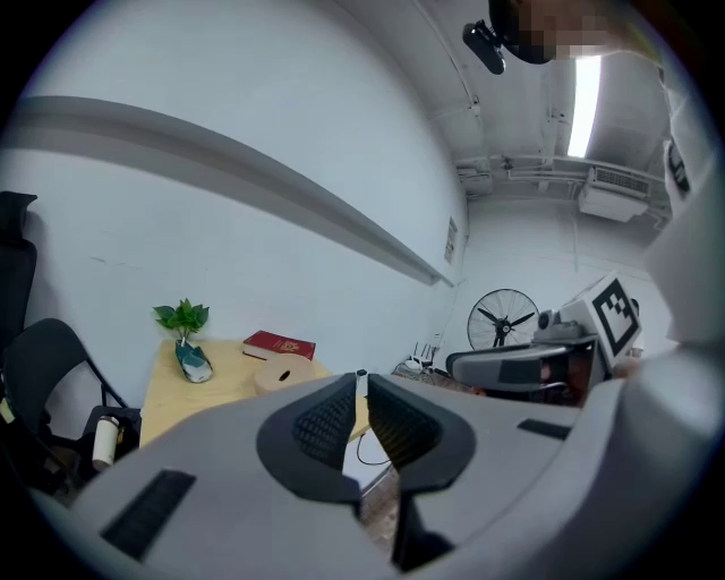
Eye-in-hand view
Of the two, the surface at (231, 246) and the surface at (503, 270), which one is farther back?
the surface at (503, 270)
Quick one: depth of the surface at (411, 290)? (in centimeters) Roughly is fine.
179 cm
I need to know which is nearer the camera, the surface at (214, 266) or the surface at (258, 241).
the surface at (214, 266)
What's the range from the camera to the surface at (247, 380)? (in centimeters) Roughly is fine.
45 cm
How far does the camera sit from the surface at (492, 334)? (in centimeters) Roughly is fine.
157 cm
The surface at (214, 266) is how far from the surface at (492, 334)? (in centimeters) Roughly is fine.
233 cm
Any idea how far the surface at (411, 290) is from the surface at (258, 241)? (in centimeters) Roughly is fine.
150 cm
